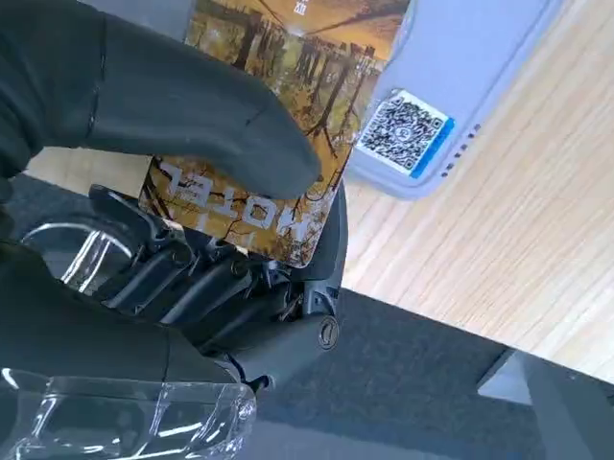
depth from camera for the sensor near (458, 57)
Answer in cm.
Approx. 13.2 centimetres
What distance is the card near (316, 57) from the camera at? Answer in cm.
Approx. 12.0 centimetres
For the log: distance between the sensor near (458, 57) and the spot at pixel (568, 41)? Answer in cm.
Approx. 5.2 centimetres
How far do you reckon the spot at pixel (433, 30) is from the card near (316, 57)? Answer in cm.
Approx. 4.0 centimetres
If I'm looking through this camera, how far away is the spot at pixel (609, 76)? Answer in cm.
Approx. 15.7 centimetres
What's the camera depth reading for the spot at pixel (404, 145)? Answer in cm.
Approx. 14.6 centimetres
